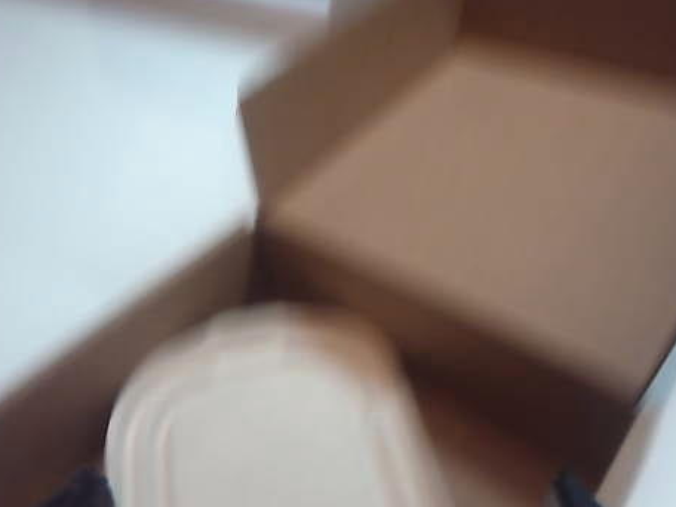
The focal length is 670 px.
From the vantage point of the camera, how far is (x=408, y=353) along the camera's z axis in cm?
31.9

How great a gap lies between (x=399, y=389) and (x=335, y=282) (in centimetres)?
5.9

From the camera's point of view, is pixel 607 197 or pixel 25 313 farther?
pixel 25 313

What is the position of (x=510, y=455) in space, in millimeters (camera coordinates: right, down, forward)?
(74, 86, 286)

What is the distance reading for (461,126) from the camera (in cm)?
36.6

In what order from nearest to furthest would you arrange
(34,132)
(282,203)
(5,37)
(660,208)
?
(660,208)
(282,203)
(34,132)
(5,37)

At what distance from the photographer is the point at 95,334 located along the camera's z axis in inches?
11.44

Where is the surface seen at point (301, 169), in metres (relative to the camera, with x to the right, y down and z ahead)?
(-0.019, -0.044, 0.353)

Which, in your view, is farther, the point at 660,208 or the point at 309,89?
the point at 309,89

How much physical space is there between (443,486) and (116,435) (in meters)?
0.138

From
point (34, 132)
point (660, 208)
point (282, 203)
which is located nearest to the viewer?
point (660, 208)

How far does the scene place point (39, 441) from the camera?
28.5 centimetres

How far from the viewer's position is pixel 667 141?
32.8 centimetres

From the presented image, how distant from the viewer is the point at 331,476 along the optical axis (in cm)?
28.0

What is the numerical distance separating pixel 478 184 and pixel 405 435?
126 mm

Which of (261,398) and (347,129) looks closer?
(261,398)

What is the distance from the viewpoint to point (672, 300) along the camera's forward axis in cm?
25.8

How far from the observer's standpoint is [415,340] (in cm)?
31.0

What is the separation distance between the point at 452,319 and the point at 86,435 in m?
0.165

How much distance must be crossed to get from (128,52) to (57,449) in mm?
469

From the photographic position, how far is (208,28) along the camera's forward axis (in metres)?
0.687

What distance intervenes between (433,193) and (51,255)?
0.248 m

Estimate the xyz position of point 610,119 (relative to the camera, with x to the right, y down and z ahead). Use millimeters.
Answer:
(145, -72, 349)
